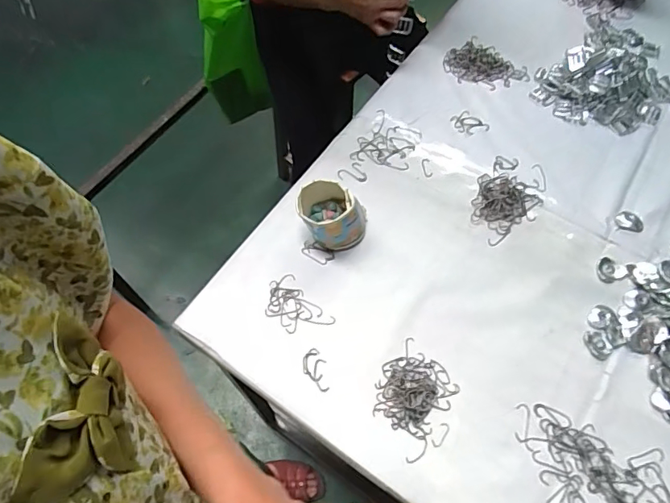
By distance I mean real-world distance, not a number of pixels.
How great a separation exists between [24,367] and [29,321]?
2.1cm

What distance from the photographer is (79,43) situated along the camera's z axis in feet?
5.912

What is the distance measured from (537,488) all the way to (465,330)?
191 millimetres

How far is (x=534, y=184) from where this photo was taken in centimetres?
71.8

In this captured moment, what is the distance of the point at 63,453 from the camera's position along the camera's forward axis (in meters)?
0.211

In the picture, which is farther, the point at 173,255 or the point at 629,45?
the point at 173,255

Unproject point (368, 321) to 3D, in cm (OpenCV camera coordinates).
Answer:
(4.4, 9.1, 61.6)

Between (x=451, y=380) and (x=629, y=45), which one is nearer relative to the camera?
(x=451, y=380)

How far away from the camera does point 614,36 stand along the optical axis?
87.0cm

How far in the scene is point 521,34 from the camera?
0.860m

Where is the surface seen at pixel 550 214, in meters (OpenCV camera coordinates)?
(0.317, -0.054, 0.693)

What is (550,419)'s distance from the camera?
0.555m

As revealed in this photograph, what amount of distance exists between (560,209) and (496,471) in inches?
15.00

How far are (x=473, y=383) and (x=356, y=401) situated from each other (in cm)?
14.6

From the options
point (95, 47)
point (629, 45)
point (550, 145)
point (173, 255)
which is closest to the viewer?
point (550, 145)

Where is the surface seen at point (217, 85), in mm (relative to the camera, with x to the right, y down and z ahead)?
(-277, -391, 1103)

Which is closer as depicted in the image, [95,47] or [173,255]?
[173,255]

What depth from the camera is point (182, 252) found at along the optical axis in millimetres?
1571

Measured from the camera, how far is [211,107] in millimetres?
1540

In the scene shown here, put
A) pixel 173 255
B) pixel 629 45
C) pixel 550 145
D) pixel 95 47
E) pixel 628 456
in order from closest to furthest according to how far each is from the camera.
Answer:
pixel 628 456, pixel 550 145, pixel 629 45, pixel 173 255, pixel 95 47

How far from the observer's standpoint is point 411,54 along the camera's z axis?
2.881 ft

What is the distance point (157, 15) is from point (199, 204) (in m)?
0.862

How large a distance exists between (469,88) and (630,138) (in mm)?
269
